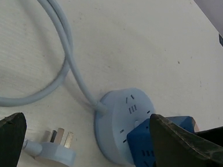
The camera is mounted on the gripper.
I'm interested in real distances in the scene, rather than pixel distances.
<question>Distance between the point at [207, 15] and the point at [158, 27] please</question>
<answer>My estimate is 35.4 centimeters.</answer>
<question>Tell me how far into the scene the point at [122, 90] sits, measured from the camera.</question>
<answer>The camera is 30.7 centimeters from the point at [122, 90].</answer>
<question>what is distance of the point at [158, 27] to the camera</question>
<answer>Roughly 45.2 centimeters from the viewpoint.</answer>
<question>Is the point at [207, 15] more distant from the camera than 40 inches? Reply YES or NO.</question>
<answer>NO</answer>
